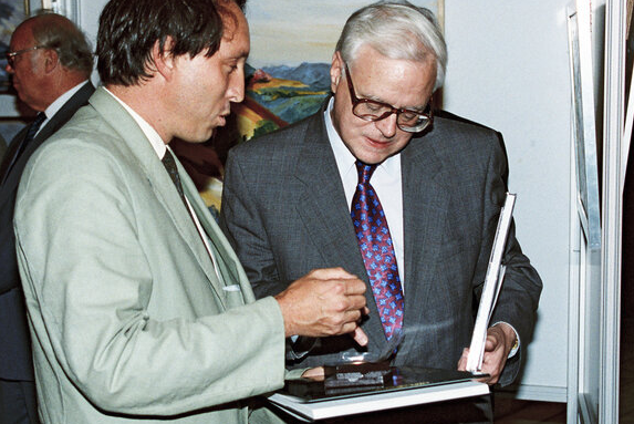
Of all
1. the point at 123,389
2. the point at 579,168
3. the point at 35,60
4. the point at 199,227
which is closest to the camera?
the point at 123,389

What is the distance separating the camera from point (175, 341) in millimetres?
1557

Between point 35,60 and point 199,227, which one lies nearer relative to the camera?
point 199,227

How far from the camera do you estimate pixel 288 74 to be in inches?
178

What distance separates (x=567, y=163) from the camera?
440 centimetres

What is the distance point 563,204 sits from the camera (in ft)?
14.4

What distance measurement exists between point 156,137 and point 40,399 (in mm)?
566

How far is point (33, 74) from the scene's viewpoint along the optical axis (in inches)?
148

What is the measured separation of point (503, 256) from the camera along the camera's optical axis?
2.42m

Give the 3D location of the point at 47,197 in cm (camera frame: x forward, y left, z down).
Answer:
(157, 46, -2)

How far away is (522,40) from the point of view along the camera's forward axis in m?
4.40

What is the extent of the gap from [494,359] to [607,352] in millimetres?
260

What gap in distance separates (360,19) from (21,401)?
2.20 meters

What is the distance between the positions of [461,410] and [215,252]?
82cm

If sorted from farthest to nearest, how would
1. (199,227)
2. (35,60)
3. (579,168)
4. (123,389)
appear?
(35,60) → (579,168) → (199,227) → (123,389)

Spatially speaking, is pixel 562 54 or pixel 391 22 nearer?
pixel 391 22

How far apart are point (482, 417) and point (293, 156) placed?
83 cm

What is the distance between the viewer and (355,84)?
2.32m

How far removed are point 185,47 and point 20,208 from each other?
0.44 metres

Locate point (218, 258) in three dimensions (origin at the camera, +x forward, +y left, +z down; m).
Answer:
(2.01, 0.21, 0.10)

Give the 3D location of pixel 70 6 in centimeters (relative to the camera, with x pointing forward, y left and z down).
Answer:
(447, 119, -99)

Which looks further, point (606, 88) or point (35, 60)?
point (35, 60)

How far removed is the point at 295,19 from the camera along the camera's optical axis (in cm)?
449
